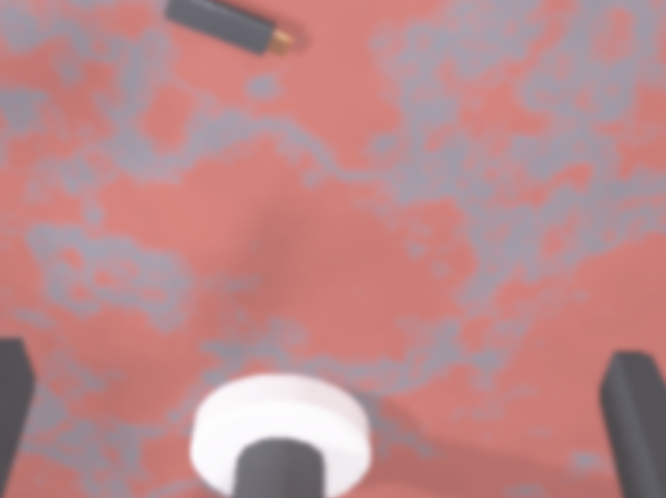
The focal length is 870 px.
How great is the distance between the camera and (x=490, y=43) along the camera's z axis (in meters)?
0.303

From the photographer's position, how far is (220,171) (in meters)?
0.340

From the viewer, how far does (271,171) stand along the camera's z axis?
13.40 inches

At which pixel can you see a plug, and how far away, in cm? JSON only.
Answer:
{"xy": [226, 24], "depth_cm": 29.1}

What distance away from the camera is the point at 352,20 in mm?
297

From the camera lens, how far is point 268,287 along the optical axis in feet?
1.257
